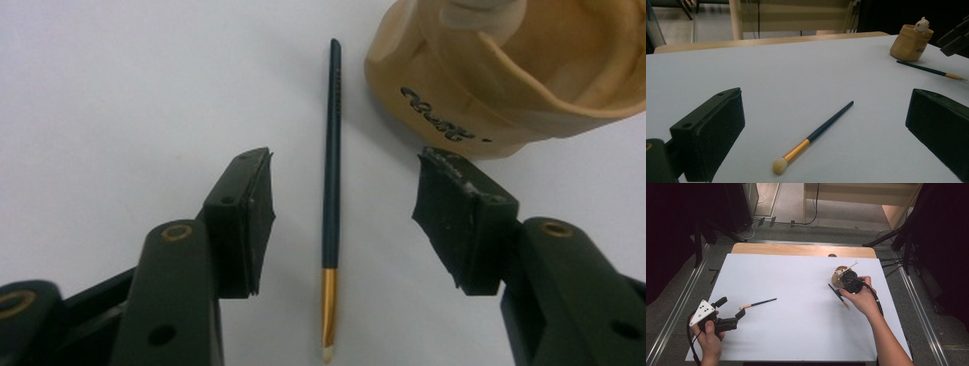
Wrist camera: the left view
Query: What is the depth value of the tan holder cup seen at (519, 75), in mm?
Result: Depth: 89mm.
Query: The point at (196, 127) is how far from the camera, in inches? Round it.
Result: Roughly 6in from the viewpoint.
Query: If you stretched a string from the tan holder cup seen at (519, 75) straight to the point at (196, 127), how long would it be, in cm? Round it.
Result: That's roughly 13cm.
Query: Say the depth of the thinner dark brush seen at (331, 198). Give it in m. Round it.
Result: It's 0.16m away.
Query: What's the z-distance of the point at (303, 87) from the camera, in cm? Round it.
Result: Depth: 16cm.
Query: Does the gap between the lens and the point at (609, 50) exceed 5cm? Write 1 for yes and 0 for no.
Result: 1
